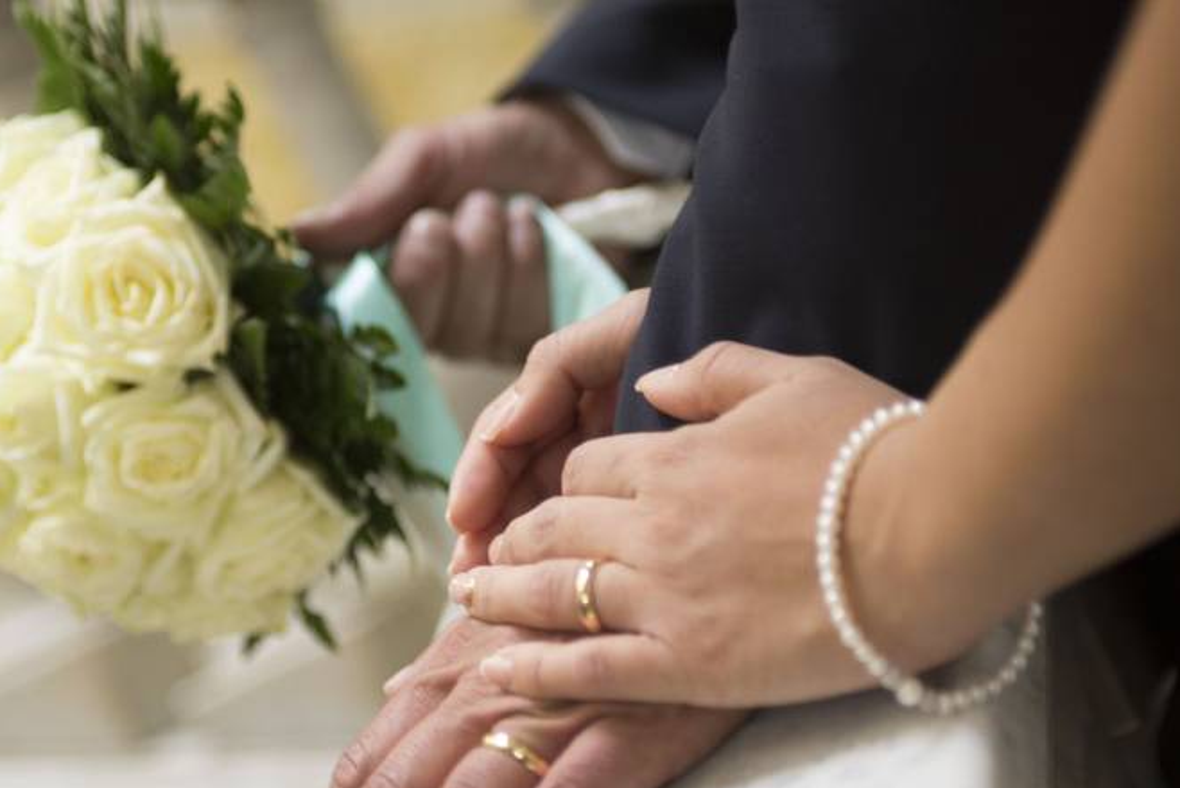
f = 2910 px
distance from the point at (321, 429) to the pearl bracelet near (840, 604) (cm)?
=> Roughly 25.7 cm.
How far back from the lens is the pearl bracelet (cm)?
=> Roughly 59.6 cm.
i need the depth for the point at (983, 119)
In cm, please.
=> Roughly 61.7 cm.
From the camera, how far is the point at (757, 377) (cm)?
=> Roughly 63.7 cm.
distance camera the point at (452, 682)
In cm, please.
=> Roughly 68.3 cm.
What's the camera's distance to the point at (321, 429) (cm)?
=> Roughly 82.4 cm.
